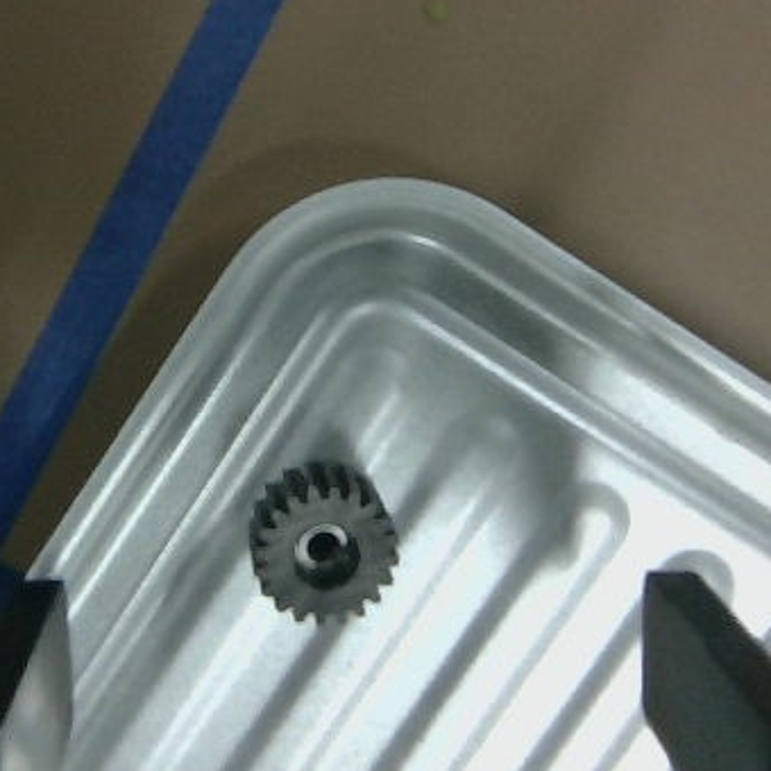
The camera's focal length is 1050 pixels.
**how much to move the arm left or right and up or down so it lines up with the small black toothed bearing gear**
Left by 0.004m, then up by 0.009m

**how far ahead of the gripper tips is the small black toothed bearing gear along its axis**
Roughly 0.008m

